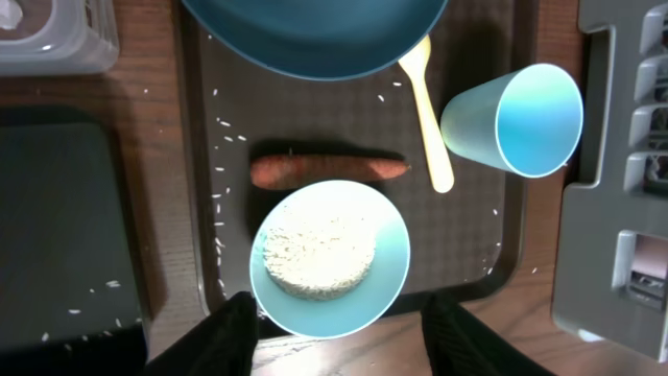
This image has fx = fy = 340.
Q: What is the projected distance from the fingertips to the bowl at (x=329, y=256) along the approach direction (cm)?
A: 15.8 cm forward.
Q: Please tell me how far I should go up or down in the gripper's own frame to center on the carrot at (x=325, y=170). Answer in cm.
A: 3.0 cm down.
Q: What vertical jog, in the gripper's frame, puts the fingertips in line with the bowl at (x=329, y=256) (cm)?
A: 10.3 cm down.
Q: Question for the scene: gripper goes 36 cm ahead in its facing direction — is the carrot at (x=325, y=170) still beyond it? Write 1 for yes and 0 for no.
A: 0
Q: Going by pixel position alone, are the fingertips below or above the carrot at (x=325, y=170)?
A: Below.
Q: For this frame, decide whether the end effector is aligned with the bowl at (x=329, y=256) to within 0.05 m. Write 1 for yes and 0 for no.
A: 0
